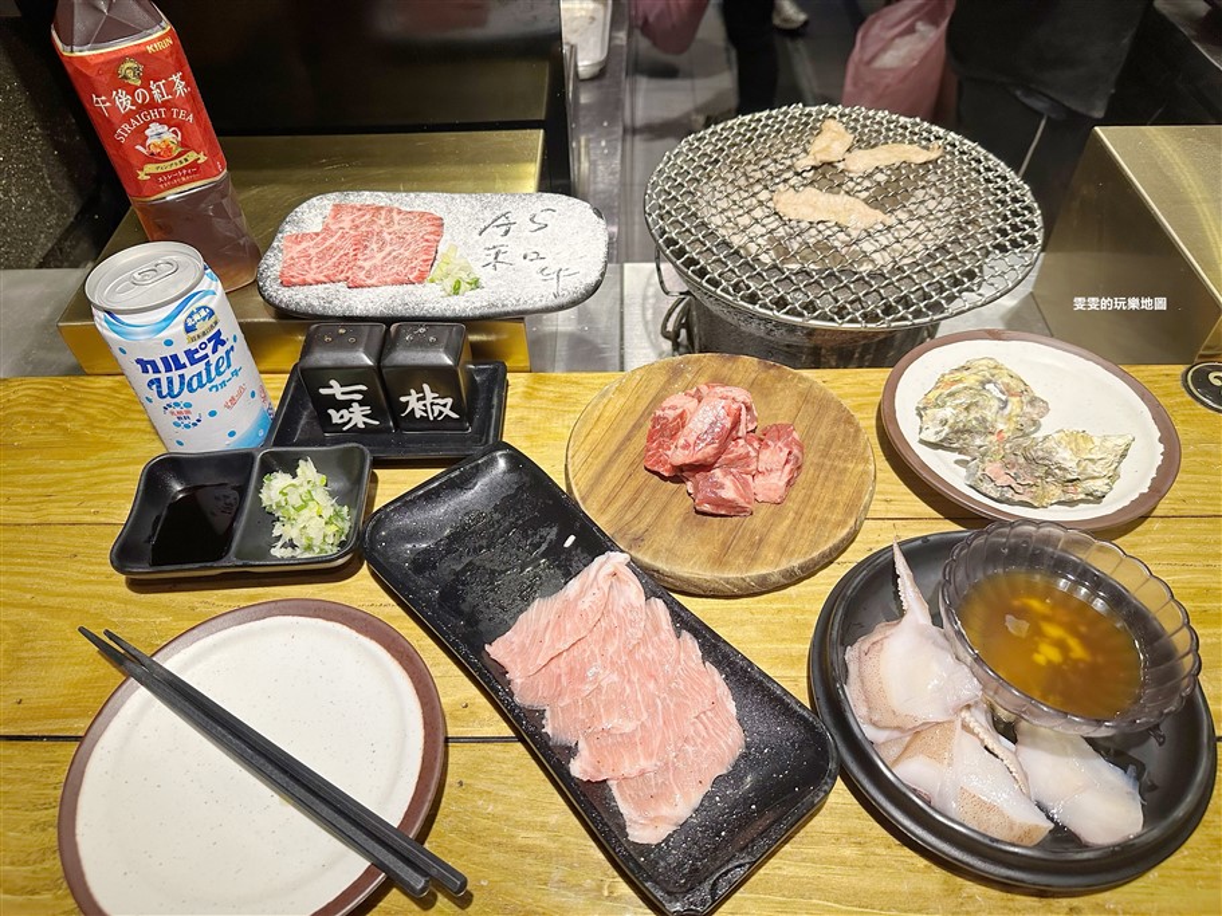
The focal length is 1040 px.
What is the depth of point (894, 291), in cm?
63.8
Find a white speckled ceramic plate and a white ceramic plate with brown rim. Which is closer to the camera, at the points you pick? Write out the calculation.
White speckled ceramic plate: at (483, 234), depth ≈ 69.3 cm
White ceramic plate with brown rim: at (1069, 408), depth ≈ 56.6 cm
Depths: 56.6 < 69.3
Closer to the camera: white ceramic plate with brown rim
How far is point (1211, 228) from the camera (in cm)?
67.1
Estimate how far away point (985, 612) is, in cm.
45.0
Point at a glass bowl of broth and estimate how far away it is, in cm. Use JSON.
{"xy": [1068, 628], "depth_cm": 44.6}
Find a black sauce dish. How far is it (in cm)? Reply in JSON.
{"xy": [228, 511], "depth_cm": 53.6}
